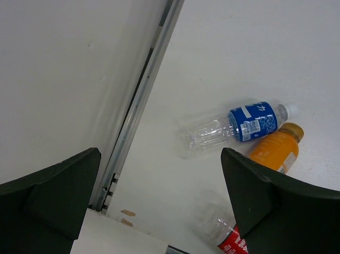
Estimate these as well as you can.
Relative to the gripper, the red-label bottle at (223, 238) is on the right.
